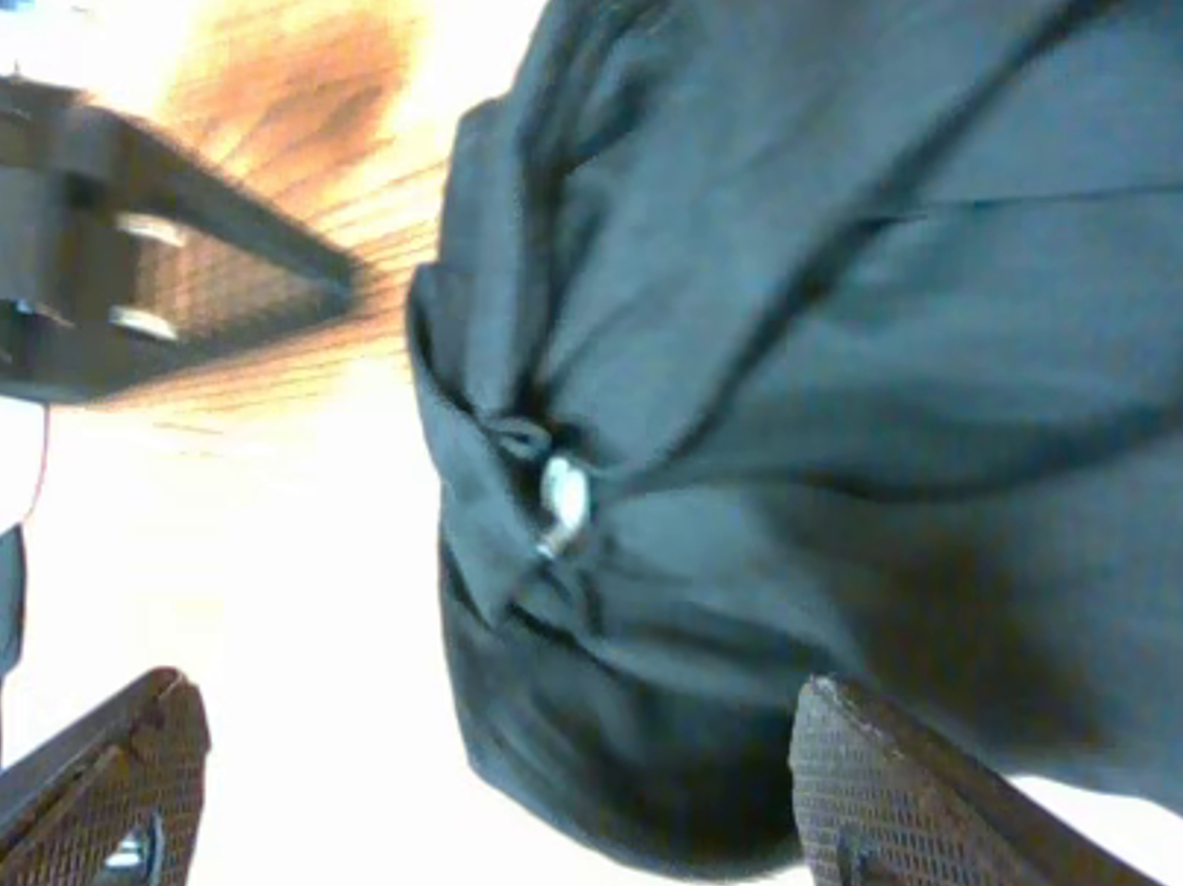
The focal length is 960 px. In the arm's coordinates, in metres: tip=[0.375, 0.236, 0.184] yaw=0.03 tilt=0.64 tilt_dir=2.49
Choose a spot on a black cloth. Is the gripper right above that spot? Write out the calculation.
Black cloth: pixel (937, 277)
Where the gripper would land: (838, 486)
Offset right in the image ≈ 0.022 m
Offset up in the image ≈ 0.054 m
Image right, in the arm's axes = (cos(yaw), sin(yaw)) = (cos(0.03), sin(0.03)) = (1.000, 0.030)
Image up, in the arm's axes = (-sin(yaw), cos(yaw)) = (-0.030, 1.000)
Move = offset right × image right + offset up × image up = 0.022 × (1.000, 0.030) + 0.054 × (-0.030, 1.000) = (0.020, 0.055) m
Target = tip + move = (0.375, 0.236) + (0.020, 0.055) = (0.395, 0.291) m
Distance to move = √(0.020² + 0.055²) = 0.059 m
Lined up (within 0.02 m)? 0.059 ≥ 0.02, so no
